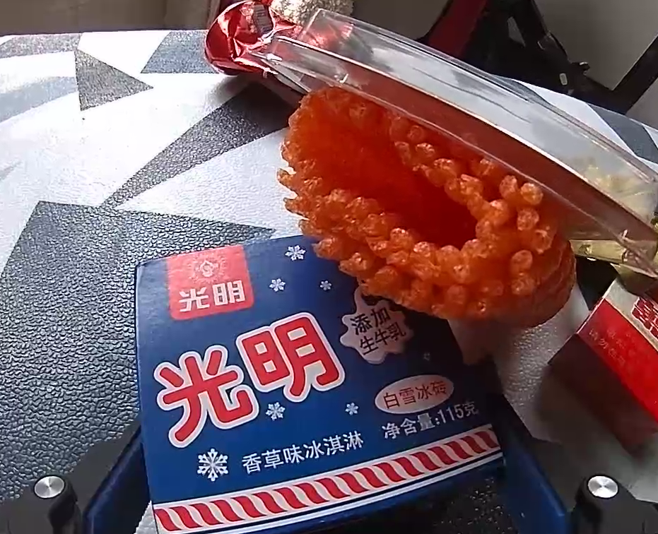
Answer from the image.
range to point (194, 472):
8 centimeters.
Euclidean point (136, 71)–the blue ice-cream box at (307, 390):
29 centimeters.
